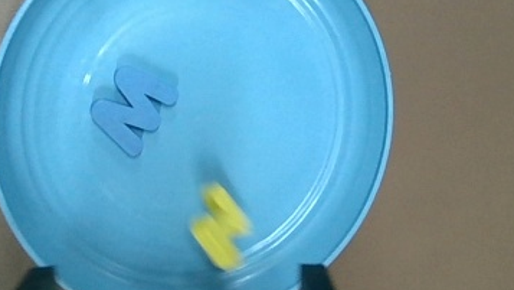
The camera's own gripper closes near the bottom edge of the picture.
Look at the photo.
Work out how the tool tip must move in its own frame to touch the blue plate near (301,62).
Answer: right by 6cm / up by 5cm / forward by 14cm
